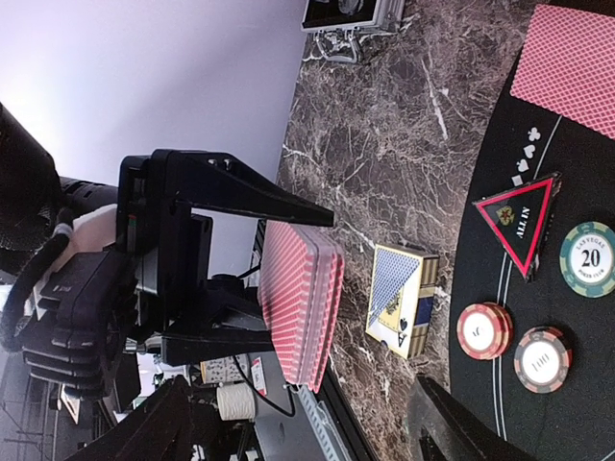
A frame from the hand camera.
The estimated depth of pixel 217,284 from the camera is 0.493 m.
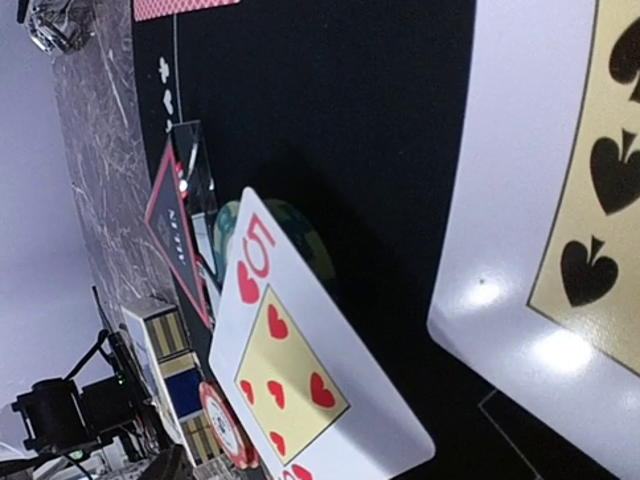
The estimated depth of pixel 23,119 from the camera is 0.496 m.
